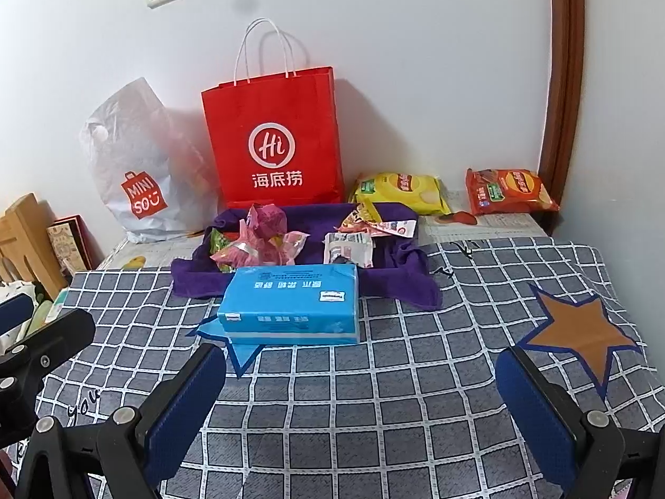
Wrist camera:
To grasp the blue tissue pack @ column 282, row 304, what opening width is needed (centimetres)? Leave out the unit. 9
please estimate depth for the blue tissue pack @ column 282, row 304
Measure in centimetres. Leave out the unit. 34
